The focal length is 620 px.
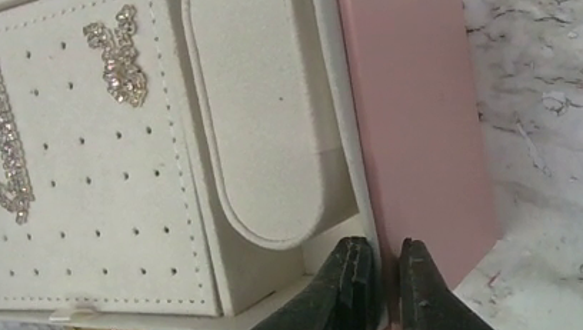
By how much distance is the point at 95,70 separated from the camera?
190 millimetres

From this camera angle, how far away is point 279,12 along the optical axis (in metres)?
0.139

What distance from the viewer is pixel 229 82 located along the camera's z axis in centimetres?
15.1

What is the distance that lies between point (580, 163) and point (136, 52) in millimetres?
137

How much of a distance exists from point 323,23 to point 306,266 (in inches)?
3.12

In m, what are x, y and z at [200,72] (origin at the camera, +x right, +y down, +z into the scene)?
(-0.021, -0.022, 0.156)

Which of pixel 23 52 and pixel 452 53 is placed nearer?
pixel 452 53

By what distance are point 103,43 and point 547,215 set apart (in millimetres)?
146

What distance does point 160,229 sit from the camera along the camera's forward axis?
0.185 metres

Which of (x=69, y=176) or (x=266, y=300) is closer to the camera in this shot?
(x=266, y=300)

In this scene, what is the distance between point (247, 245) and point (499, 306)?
9.7cm

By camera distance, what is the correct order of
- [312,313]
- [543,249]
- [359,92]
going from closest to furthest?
[312,313], [359,92], [543,249]

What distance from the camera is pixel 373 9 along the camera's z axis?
0.145 m

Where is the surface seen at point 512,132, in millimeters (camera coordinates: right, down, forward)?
(73, -11, 197)

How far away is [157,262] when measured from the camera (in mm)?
188

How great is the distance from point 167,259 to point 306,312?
0.095m

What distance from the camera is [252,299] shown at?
0.178 metres

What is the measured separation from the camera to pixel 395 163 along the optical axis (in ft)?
0.483

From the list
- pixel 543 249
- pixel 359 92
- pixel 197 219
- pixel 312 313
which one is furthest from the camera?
pixel 543 249

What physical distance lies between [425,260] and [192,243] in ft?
0.255

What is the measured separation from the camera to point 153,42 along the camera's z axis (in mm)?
175

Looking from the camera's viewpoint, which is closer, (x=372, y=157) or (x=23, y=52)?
(x=372, y=157)

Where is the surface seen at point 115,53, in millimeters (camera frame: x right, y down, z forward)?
(-48, -31, 184)
